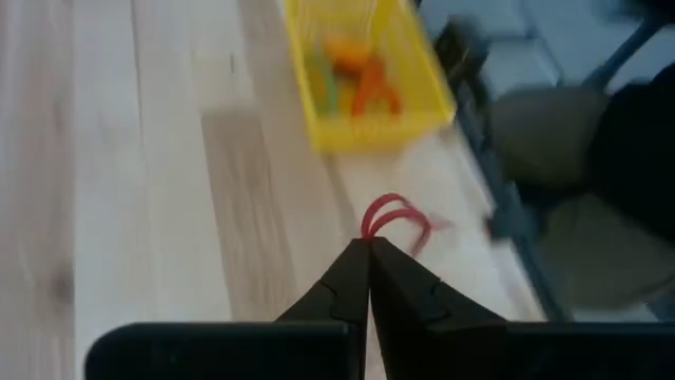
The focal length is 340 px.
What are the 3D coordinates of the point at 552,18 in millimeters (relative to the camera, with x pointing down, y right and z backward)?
(-1041, 1265, -2011)

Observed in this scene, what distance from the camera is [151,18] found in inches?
11.77

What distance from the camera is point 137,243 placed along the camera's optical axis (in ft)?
0.73

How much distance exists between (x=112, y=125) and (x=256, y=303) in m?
0.17

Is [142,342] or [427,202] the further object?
[427,202]

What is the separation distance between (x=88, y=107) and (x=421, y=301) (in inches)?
11.43

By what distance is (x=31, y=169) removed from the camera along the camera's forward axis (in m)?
0.23

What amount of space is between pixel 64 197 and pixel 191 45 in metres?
0.16

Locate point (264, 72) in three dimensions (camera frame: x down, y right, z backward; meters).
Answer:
(-0.108, -0.067, -0.304)

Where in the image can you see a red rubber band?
[393, 217]

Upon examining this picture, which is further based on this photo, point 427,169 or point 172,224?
point 427,169

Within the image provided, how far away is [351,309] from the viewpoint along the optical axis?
62 mm

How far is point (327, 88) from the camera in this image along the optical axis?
0.30m

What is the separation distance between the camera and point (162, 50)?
28.8 cm

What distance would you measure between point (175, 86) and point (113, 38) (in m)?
0.07

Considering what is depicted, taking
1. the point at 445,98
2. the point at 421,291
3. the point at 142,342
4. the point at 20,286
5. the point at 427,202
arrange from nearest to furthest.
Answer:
the point at 142,342 → the point at 421,291 → the point at 20,286 → the point at 445,98 → the point at 427,202

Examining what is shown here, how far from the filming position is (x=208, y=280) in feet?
0.74

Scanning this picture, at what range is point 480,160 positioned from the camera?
32.2cm
